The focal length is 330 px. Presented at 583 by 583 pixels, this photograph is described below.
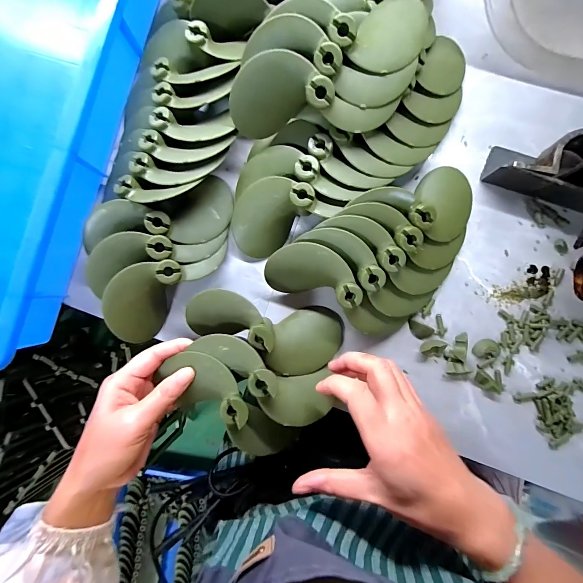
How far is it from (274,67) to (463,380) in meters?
0.343

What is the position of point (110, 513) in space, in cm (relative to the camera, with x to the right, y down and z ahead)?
(-16.5, 20.2, 29.6)

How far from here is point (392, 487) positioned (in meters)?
0.239

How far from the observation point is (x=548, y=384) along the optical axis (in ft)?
1.064

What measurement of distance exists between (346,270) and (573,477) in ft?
1.005

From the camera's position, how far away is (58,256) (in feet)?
1.050

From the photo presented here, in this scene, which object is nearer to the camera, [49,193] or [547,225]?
[49,193]

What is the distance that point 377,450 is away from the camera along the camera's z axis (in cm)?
24.0

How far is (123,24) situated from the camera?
1.009 feet

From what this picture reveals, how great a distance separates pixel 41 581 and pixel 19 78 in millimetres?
499

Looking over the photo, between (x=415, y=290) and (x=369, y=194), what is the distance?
104 mm

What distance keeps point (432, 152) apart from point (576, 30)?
0.166m

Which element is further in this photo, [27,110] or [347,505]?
[27,110]

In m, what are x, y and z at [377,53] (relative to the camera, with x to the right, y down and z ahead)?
(0.072, -0.202, 0.276)

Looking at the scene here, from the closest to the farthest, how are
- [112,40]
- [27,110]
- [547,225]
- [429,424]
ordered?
[429,424]
[112,40]
[547,225]
[27,110]

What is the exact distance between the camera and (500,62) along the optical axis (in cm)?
34.5

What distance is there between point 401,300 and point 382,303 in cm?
2.1

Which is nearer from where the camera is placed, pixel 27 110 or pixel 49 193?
pixel 49 193

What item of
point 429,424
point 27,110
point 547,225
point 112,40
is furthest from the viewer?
point 27,110

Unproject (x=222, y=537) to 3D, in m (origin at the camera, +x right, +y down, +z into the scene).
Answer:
(-0.065, 0.231, 0.306)

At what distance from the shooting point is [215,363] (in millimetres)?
306

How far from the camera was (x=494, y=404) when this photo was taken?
0.329 metres

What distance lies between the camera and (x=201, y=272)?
328 mm
